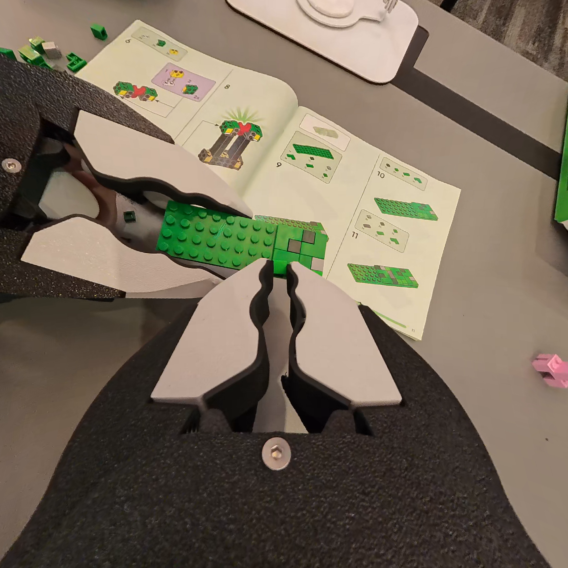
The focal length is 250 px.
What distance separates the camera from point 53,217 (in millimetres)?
120

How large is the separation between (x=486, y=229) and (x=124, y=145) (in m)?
0.333

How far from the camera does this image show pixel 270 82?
248mm

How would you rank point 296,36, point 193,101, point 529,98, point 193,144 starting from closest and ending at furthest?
point 193,144
point 193,101
point 296,36
point 529,98

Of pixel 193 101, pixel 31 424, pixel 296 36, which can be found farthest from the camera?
pixel 296 36

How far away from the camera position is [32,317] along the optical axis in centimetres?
17.5

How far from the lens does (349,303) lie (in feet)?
0.315

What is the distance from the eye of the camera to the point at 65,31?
0.778 feet

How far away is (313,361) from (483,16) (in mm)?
2633

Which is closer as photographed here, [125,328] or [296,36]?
[125,328]

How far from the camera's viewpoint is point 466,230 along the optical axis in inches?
10.48

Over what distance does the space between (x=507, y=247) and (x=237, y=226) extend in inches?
11.57

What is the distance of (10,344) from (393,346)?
0.241 metres

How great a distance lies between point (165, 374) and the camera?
0.068 m

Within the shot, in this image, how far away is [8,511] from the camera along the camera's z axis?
5.82 inches

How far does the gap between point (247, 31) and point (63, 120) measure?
0.931 feet

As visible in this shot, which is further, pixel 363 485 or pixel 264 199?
pixel 264 199

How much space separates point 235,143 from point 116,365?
0.674 ft

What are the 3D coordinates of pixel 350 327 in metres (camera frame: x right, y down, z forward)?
(0.023, 0.015, 0.085)

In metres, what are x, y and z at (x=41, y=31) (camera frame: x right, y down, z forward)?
(-0.233, -0.243, 0.232)

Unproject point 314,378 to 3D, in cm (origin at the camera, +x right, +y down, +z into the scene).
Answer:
(0.8, 2.6, 6.8)

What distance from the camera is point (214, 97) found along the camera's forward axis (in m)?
0.239

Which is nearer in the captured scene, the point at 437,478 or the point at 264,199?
the point at 437,478
